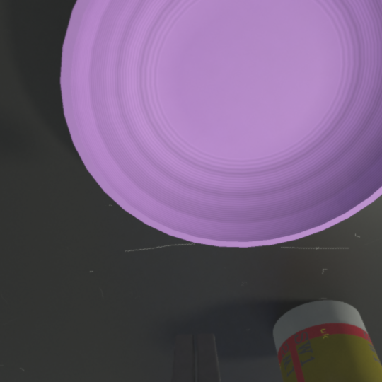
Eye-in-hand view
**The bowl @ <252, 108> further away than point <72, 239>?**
No

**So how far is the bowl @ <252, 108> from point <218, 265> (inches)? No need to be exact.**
4 inches

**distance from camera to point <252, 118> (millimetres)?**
158 millimetres

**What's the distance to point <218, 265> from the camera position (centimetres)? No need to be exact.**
21 centimetres

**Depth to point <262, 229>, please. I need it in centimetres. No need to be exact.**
17 centimetres

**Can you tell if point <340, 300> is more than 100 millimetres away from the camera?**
Yes

